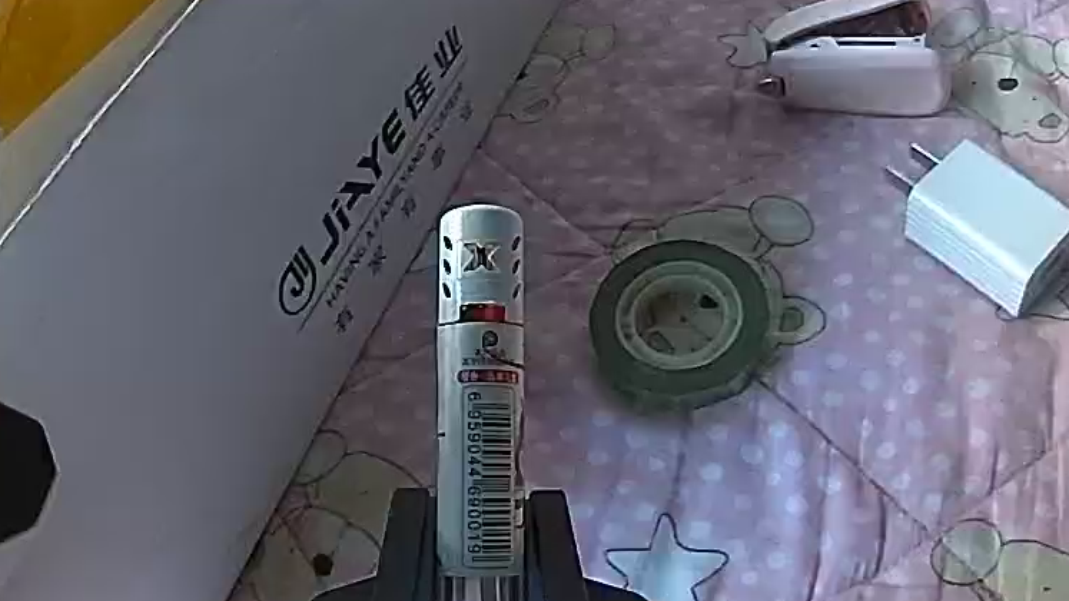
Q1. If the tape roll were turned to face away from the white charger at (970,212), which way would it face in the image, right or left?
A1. left

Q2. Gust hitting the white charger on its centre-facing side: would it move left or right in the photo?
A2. right

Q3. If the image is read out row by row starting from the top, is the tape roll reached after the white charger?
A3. yes

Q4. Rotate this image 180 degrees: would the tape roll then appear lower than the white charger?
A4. no

